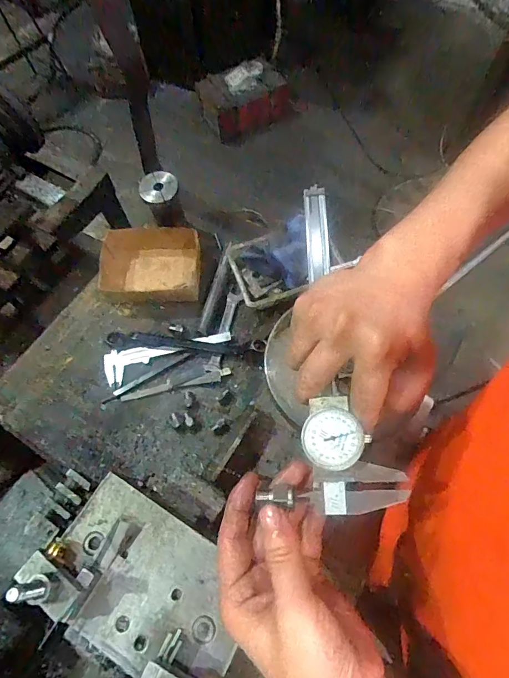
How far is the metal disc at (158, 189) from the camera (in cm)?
67.6
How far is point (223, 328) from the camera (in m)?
0.67
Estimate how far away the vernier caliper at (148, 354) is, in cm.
65.5
